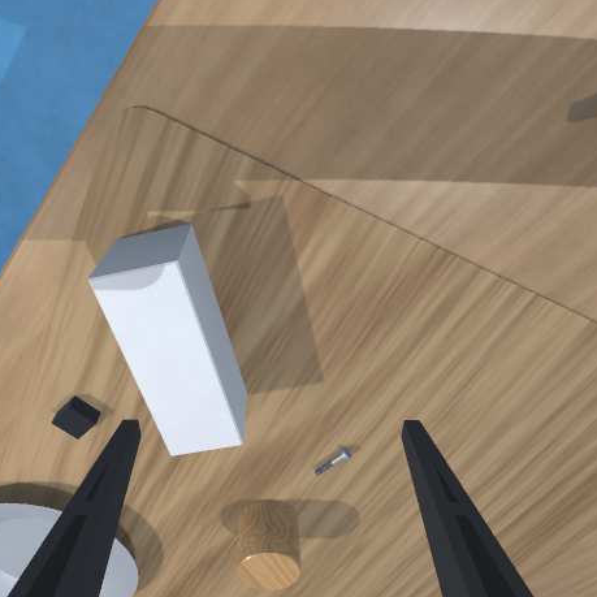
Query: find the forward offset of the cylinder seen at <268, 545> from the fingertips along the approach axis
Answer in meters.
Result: 0.090 m
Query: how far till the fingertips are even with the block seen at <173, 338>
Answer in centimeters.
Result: 8.5 cm
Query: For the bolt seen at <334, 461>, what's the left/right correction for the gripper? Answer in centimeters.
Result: right by 4.0 cm
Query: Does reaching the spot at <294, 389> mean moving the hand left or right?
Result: right
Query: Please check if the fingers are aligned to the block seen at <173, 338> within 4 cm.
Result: no
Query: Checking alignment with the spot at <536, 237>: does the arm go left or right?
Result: right
